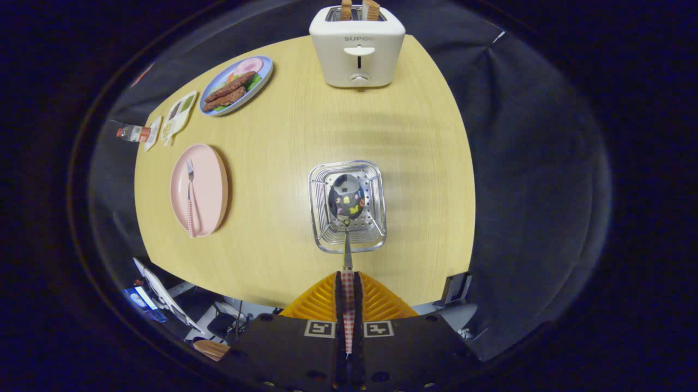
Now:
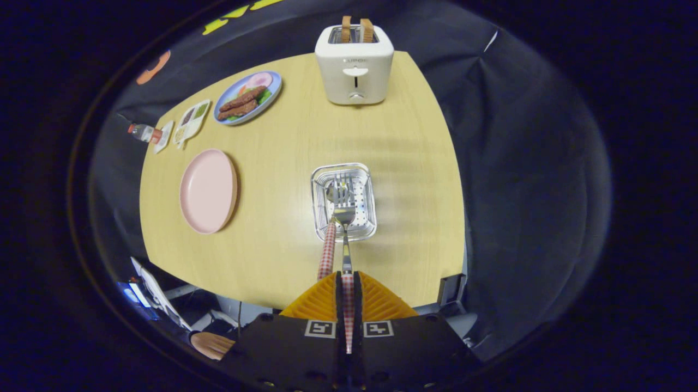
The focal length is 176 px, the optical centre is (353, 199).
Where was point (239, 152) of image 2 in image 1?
[227, 144]
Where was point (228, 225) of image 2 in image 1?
[222, 223]
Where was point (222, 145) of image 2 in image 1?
[210, 137]
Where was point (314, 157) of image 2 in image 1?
[311, 146]
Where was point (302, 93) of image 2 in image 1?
[297, 75]
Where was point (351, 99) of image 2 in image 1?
[353, 81]
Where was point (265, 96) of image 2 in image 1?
[254, 82]
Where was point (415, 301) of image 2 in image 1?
[418, 300]
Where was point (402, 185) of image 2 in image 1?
[410, 179]
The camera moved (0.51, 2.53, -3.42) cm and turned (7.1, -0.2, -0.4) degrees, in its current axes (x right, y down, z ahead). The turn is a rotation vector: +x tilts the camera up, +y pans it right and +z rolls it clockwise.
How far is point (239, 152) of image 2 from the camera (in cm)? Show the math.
Match in image 1: (227, 144)
Lens distortion: too large to triangulate
Depth by eye ≈ 32.4 cm
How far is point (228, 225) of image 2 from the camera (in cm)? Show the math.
Match in image 1: (222, 223)
Lens distortion: too large to triangulate
Depth by eye ≈ 30.9 cm
